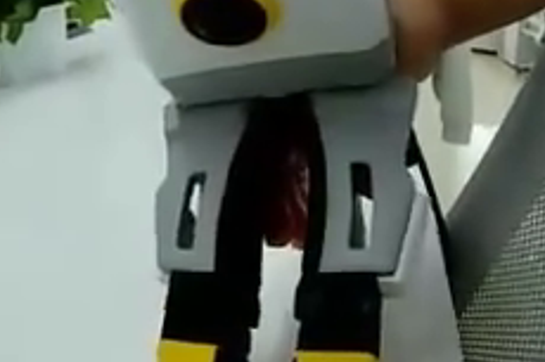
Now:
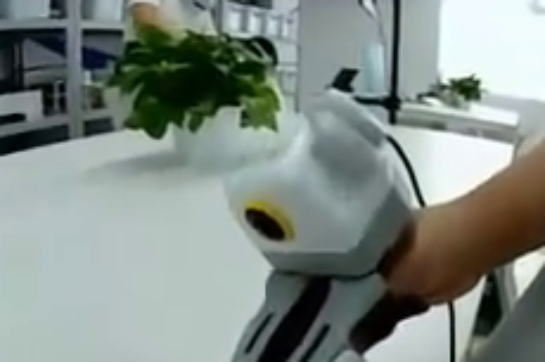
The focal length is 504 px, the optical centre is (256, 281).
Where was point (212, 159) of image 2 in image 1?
[38, 71]
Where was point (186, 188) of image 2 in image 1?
[16, 104]
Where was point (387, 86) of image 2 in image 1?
out of view
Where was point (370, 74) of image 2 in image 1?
out of view
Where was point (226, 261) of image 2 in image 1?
[74, 169]
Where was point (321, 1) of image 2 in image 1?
out of view
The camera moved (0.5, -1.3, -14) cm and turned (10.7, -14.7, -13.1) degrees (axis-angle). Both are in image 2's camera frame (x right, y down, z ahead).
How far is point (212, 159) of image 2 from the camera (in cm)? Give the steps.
Same point in image 1: (38, 71)
Lens distortion: too large to triangulate
Estimated depth ≈ 101.5 cm
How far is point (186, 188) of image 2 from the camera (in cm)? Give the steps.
Same point in image 1: (16, 104)
Lens distortion: too large to triangulate
Estimated depth ≈ 85.5 cm
